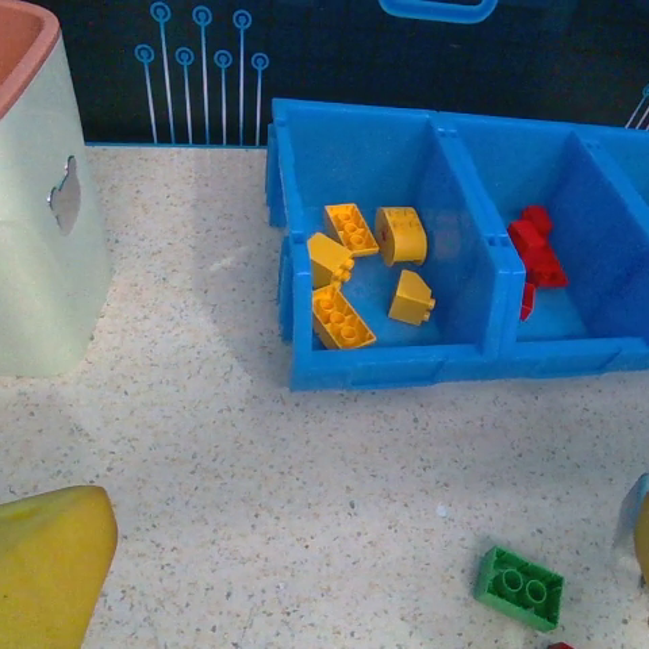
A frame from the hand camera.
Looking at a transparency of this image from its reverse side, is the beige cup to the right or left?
right
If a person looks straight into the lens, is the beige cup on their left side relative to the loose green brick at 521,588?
no
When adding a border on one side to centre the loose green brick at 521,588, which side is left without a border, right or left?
left
